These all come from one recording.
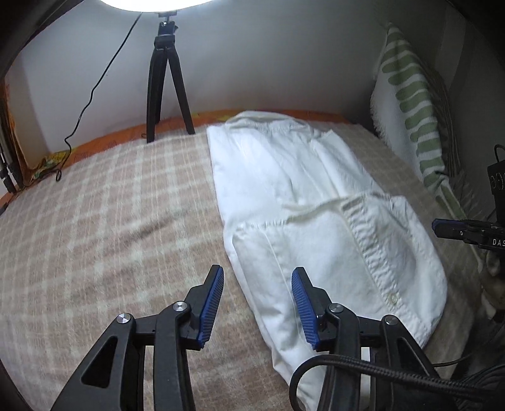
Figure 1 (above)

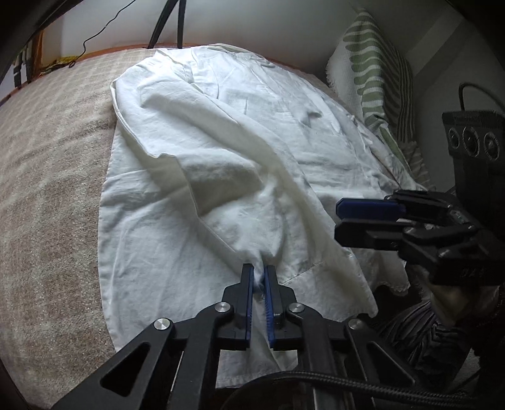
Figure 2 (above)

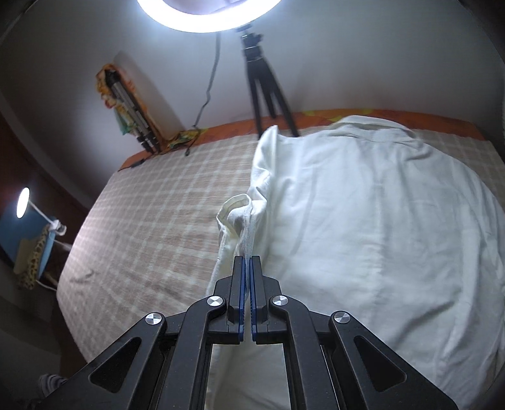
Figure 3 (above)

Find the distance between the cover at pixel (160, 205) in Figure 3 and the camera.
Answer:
14.3 in
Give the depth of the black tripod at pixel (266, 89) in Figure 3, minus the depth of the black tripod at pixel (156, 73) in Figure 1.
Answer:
4.7 in
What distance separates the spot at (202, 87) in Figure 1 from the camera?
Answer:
12.4 in
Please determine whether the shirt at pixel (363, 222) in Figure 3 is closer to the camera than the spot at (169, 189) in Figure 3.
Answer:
Yes
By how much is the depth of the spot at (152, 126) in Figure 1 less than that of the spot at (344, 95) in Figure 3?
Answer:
3.4 in
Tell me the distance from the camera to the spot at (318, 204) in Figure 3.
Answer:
9.2 in
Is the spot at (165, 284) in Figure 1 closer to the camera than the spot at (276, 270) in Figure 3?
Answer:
Yes
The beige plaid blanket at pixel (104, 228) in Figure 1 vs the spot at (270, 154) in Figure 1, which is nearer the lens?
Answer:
The beige plaid blanket at pixel (104, 228) in Figure 1
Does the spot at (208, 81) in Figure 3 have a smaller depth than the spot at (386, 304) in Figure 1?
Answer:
No
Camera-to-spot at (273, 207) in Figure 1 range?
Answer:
7.5 in
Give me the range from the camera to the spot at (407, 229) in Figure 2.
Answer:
3.5 in
